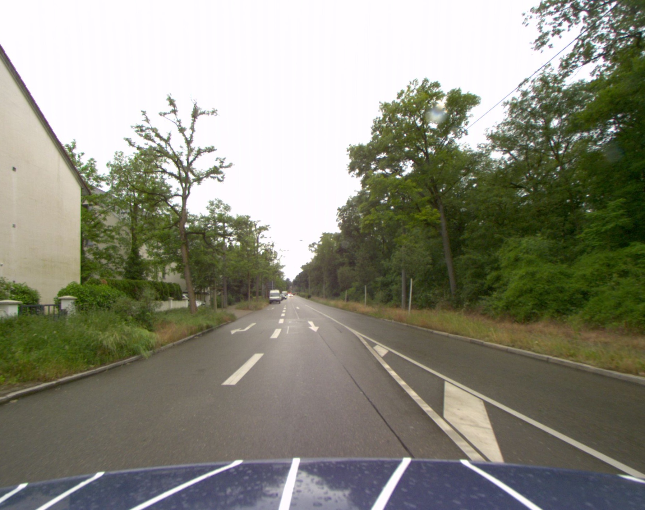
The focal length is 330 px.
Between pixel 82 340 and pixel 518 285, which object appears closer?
pixel 82 340

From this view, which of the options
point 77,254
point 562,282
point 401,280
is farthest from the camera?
point 401,280

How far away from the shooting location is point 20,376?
17.1 ft

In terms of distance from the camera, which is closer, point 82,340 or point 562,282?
point 82,340

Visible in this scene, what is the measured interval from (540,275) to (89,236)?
30633mm

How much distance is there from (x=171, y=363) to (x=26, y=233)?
1359 centimetres

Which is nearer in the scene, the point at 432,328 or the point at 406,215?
the point at 432,328

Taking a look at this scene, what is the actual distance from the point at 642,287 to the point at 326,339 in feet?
38.3

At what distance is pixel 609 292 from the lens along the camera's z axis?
13.5 m

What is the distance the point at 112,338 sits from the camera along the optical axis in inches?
281

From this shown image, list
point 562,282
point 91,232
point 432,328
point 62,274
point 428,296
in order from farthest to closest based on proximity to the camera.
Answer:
point 428,296 → point 91,232 → point 62,274 → point 562,282 → point 432,328

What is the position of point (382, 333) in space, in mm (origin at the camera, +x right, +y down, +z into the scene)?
(2437, 3258, 13393)

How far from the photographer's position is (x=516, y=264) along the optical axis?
18872mm

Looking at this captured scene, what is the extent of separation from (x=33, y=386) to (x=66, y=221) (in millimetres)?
16307

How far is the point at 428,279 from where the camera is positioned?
3044 centimetres

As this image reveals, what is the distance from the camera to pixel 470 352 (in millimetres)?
9562

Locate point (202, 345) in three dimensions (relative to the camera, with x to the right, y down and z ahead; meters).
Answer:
(-4.13, 3.09, 10.64)

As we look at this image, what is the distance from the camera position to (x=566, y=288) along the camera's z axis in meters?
15.8

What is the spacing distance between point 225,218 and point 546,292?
16.3 m

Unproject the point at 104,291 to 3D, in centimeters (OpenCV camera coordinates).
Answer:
(-977, 160, 1378)

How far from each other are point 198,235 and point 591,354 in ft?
52.2

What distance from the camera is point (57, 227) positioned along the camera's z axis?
1709cm

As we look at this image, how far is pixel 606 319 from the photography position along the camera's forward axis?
12.9m
